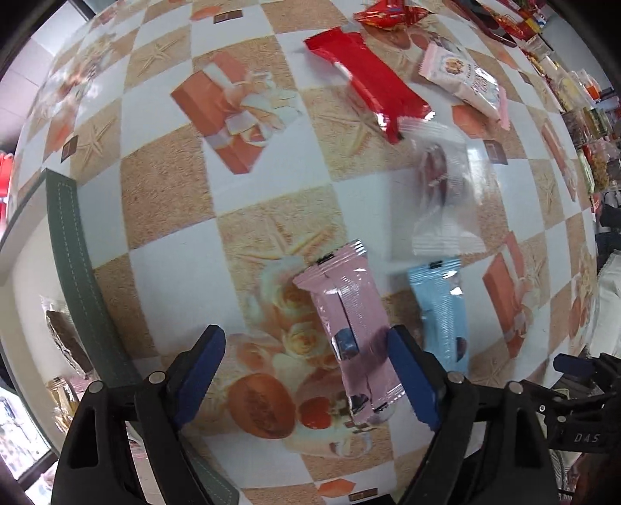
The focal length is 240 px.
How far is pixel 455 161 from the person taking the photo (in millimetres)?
96

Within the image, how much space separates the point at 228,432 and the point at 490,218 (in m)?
0.222

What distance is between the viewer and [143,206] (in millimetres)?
113

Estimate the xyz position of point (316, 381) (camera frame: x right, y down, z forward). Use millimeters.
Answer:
(6, 65, 121)

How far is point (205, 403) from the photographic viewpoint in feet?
0.390

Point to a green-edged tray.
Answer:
[73,248]

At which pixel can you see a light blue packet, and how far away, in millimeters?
(443, 310), 114 millimeters

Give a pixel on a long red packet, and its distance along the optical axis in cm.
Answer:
(369, 81), 10.2 cm

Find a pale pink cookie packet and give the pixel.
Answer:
(465,78)

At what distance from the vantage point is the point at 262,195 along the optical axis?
11.6 centimetres

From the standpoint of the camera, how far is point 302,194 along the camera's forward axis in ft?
0.383

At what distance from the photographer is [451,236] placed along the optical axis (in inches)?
4.26

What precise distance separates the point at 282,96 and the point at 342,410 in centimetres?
18.9

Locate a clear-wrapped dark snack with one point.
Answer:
(443, 186)

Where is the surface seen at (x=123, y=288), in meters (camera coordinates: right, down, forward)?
(-0.110, 0.014, 0.114)

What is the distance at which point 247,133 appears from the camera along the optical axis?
0.375 feet

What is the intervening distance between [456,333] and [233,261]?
130mm

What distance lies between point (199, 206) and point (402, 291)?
4.62 inches

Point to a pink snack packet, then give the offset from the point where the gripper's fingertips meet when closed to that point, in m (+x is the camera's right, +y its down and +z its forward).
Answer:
(349, 326), offset (0.021, -0.006, -0.023)

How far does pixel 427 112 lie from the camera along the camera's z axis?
4.16 inches
